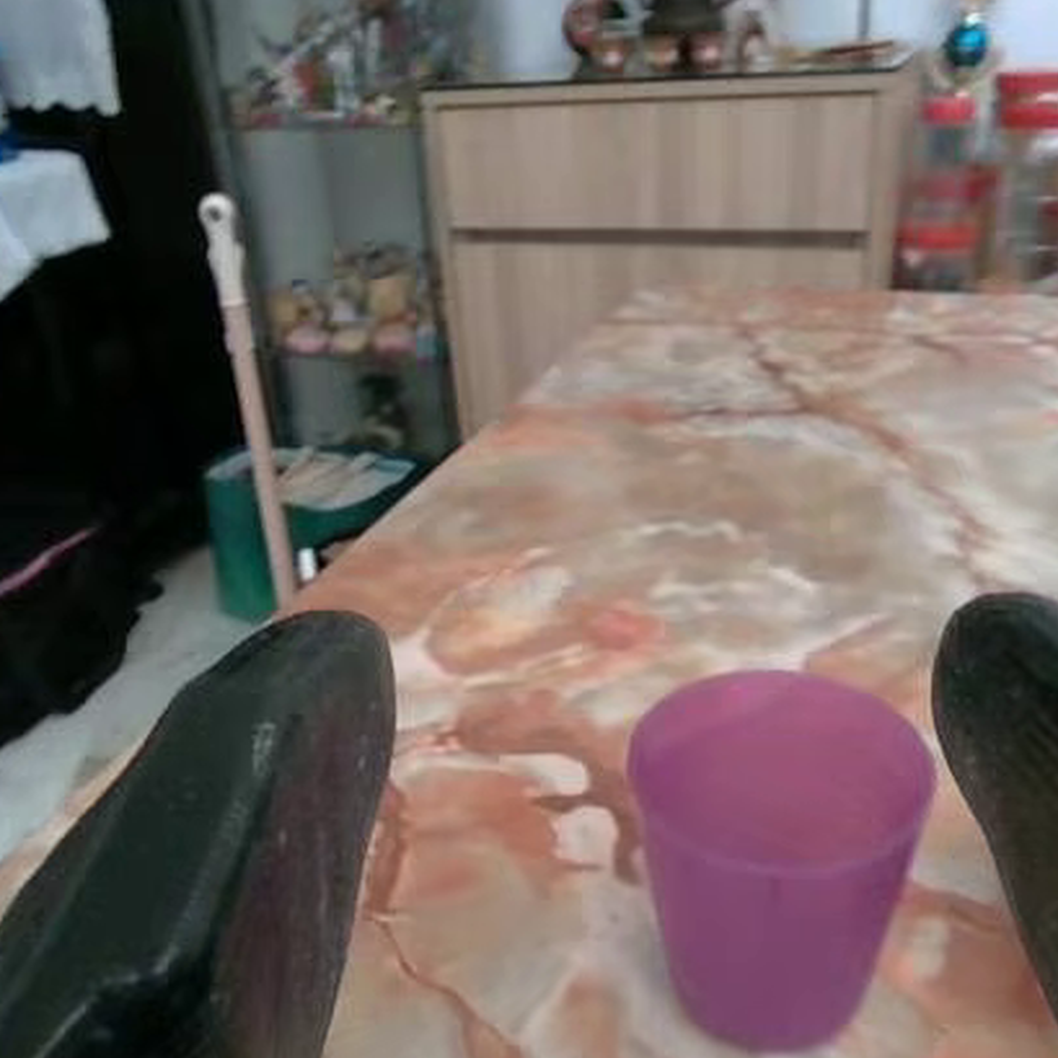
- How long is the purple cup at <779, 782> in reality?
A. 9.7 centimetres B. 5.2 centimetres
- A
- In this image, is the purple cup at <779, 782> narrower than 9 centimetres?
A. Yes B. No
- A
